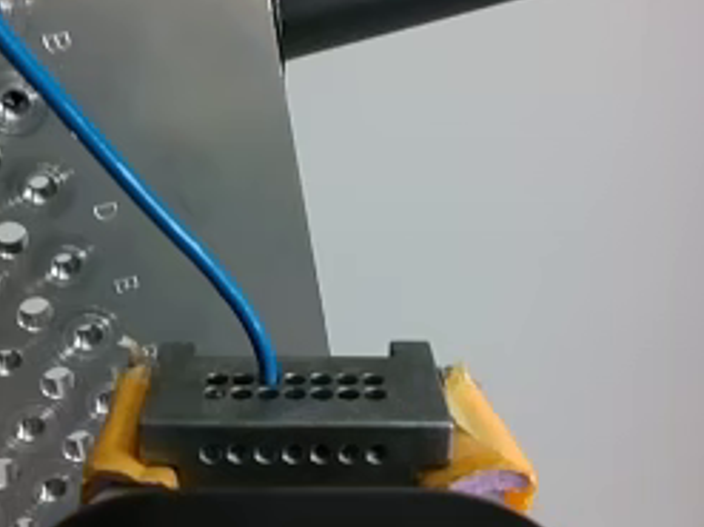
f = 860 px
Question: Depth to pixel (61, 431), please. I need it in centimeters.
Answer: about 21.5 cm

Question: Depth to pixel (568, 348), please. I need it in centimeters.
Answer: about 119.8 cm

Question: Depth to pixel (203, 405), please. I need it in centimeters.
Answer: about 11.3 cm

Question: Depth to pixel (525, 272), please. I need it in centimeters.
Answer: about 111.8 cm

